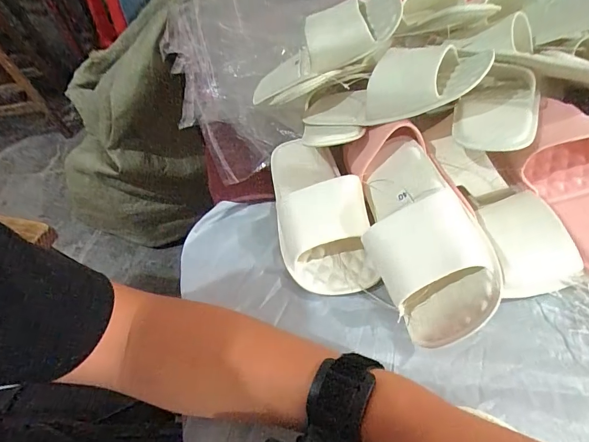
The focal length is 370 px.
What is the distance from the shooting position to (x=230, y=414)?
0.270 m

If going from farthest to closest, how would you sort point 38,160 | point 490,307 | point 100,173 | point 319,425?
point 38,160 → point 100,173 → point 490,307 → point 319,425

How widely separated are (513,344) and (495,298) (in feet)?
0.220

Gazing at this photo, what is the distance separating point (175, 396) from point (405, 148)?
317mm

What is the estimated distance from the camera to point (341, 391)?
219 mm

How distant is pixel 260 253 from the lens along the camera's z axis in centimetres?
41.4

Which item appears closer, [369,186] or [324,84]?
[369,186]

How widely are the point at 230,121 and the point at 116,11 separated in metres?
1.331

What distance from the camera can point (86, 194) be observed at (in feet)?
3.564

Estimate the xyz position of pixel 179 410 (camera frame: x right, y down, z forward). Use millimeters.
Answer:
(-88, 145, 293)

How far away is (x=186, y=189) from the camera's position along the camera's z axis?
105.0 centimetres

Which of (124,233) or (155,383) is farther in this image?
(124,233)

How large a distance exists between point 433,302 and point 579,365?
0.128 m

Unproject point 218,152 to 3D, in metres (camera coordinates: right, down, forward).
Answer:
(-0.103, -0.095, 0.522)

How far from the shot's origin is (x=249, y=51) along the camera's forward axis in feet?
1.926

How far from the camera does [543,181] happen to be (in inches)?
14.76

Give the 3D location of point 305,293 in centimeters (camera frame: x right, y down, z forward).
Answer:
(1.2, 7.2, 36.8)

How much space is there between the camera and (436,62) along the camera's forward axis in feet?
1.211

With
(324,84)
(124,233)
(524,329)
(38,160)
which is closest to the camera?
(524,329)

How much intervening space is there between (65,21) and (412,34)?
5.696ft

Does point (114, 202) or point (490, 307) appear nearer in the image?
point (490, 307)

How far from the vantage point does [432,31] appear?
431 mm

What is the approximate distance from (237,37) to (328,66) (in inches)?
7.25
